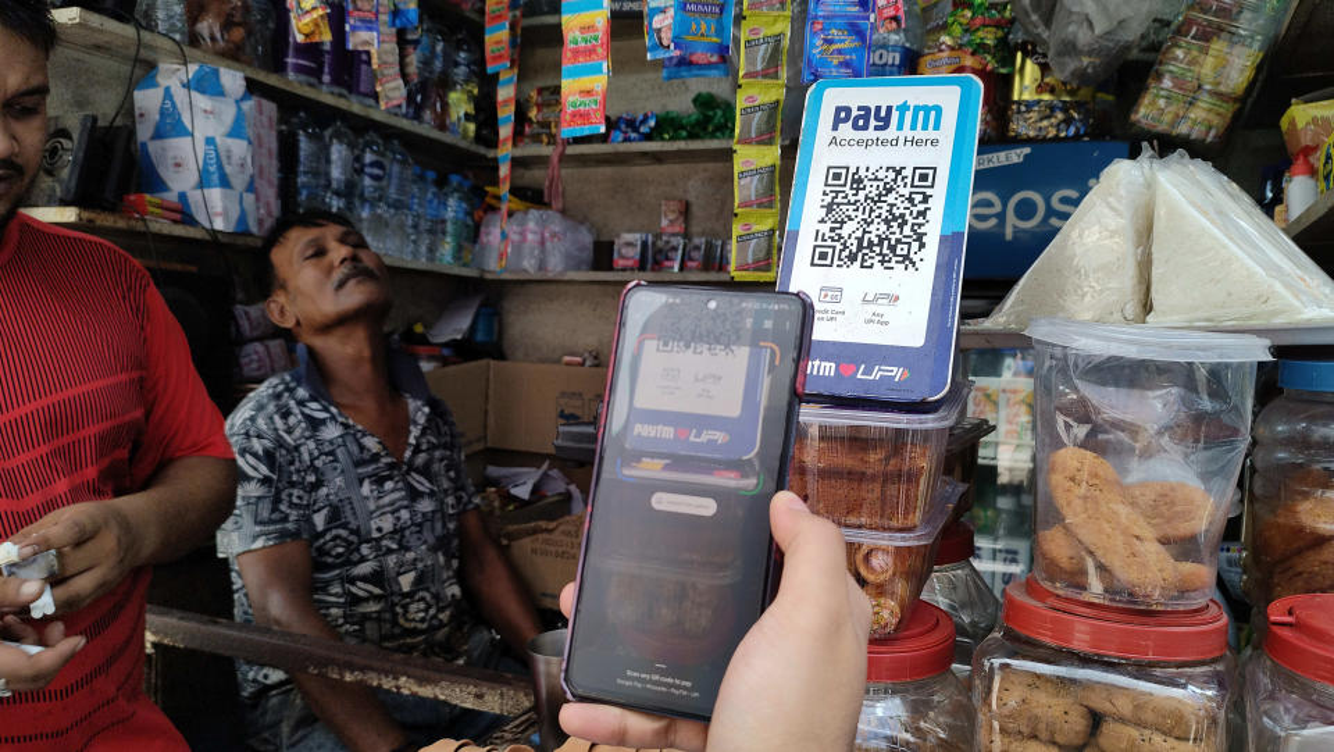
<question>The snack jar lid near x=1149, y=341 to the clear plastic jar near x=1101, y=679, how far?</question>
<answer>Approximately 23 cm.</answer>
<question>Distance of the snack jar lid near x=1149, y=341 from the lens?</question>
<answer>61 cm.</answer>
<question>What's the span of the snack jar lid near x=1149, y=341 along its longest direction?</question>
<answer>It measures roughly 17 cm.</answer>
